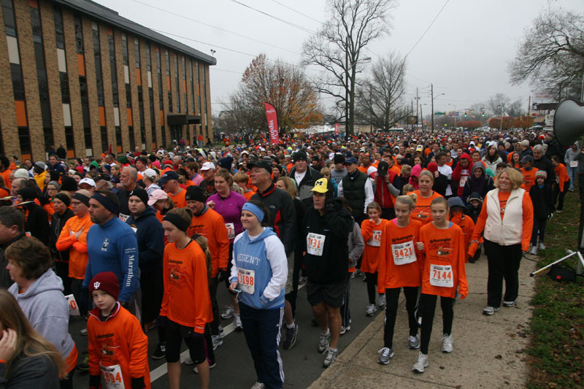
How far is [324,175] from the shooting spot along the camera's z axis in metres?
7.85

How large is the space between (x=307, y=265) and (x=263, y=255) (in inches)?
35.1

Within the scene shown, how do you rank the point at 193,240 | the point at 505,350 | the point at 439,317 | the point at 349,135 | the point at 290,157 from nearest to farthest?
the point at 193,240, the point at 505,350, the point at 439,317, the point at 290,157, the point at 349,135

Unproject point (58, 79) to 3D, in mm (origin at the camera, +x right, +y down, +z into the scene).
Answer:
(-17050, -8378, 27062)

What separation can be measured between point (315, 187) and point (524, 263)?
5.57 m

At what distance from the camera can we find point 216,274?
14.9 feet

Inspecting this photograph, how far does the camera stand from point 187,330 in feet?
11.3

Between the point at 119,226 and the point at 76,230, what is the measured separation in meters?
1.21

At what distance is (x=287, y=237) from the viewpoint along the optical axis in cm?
461

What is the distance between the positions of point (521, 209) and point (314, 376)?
3.57m

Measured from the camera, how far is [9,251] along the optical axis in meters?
2.69

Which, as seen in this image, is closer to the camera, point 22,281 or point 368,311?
point 22,281

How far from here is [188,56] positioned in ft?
154

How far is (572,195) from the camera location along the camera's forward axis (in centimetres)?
1391

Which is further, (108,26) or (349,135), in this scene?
(349,135)

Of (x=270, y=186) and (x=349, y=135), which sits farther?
(x=349, y=135)

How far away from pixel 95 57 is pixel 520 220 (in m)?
34.7

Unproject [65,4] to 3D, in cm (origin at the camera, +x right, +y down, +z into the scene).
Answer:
(-1652, -1383, 2698)

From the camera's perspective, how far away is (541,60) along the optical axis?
2317cm

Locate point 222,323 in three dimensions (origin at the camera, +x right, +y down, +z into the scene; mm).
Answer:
(-1012, 1876, 5375)

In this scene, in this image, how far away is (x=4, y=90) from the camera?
23234mm

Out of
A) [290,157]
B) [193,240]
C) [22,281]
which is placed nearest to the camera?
[22,281]

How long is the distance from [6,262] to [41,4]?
29852 millimetres
